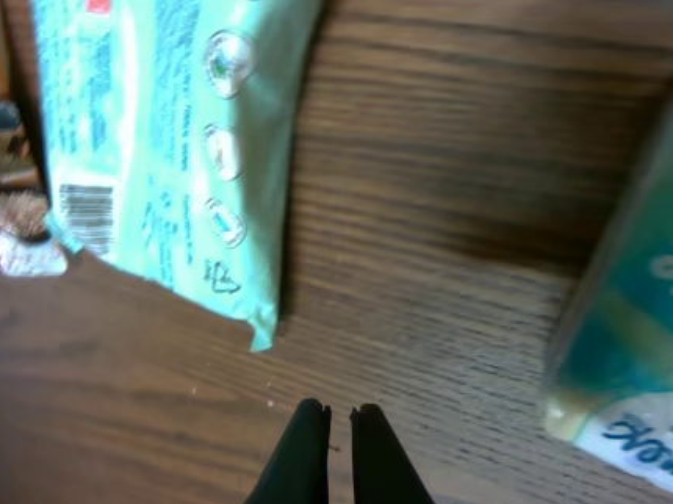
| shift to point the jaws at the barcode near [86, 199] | left: 7.4 cm and up: 2.4 cm |
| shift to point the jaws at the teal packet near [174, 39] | left: 3.8 cm and up: 6.6 cm |
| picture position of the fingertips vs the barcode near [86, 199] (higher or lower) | lower |
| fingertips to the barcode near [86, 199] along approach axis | 5.8 cm |
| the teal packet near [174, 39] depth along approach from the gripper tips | 4.1 cm |
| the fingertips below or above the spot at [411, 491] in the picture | above |
